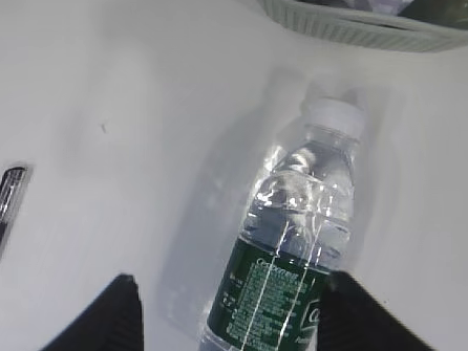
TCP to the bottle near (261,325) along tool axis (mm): 118
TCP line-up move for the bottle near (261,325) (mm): right by 21, down by 111
